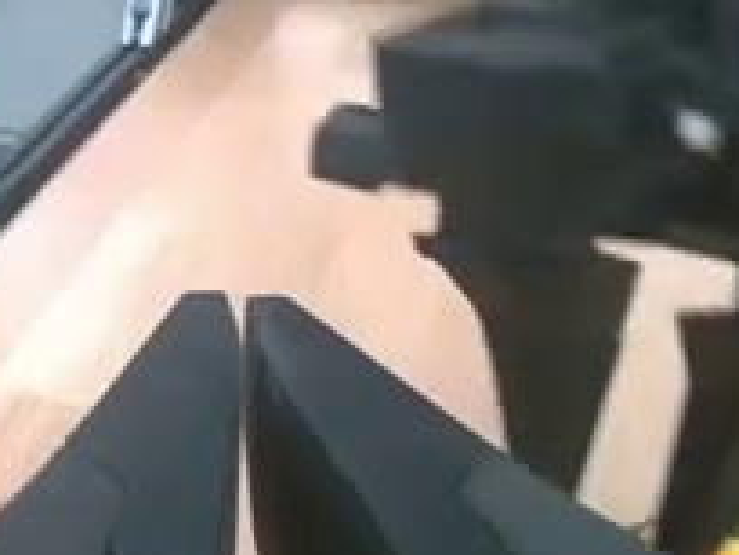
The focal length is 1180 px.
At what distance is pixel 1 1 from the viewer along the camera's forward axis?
2.703 metres

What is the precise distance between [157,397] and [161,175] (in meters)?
0.459

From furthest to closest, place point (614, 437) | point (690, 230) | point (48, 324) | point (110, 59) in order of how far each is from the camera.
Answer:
1. point (110, 59)
2. point (48, 324)
3. point (614, 437)
4. point (690, 230)

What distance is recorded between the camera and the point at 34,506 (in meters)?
0.066

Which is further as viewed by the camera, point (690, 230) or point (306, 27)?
point (306, 27)

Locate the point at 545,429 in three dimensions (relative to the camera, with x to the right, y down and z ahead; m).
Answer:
(0.041, 0.037, 0.309)

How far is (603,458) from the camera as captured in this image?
394 mm

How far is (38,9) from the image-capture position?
2.653 metres

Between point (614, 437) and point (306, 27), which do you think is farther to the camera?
point (306, 27)

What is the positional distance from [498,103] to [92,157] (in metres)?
0.337

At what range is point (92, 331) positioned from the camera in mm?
443

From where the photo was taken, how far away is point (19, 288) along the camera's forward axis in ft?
1.523

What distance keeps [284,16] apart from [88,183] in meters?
0.191

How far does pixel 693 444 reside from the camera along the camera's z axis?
27.7 cm

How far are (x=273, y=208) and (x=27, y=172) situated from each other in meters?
0.120

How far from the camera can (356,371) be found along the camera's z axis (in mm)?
91

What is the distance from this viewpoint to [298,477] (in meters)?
0.087

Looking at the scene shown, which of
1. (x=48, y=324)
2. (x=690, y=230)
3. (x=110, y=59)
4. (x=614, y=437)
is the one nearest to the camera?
(x=690, y=230)

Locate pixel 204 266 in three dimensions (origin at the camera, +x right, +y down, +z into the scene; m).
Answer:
(-0.067, -0.004, 0.474)

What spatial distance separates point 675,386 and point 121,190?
0.243 m

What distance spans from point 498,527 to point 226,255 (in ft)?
1.370

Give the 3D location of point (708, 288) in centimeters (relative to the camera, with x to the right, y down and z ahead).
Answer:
(11.9, 0.3, 46.4)
